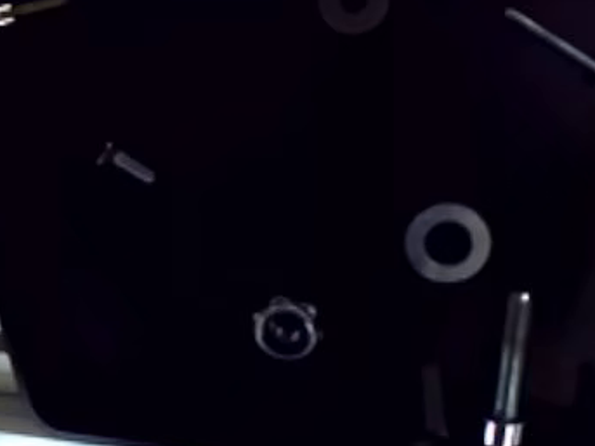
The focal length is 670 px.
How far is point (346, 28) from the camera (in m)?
0.15
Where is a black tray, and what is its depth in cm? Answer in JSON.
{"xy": [309, 125], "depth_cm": 16.5}
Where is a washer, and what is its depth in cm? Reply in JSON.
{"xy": [443, 214], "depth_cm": 17.6}
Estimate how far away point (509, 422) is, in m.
0.20
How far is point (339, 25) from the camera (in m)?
0.15
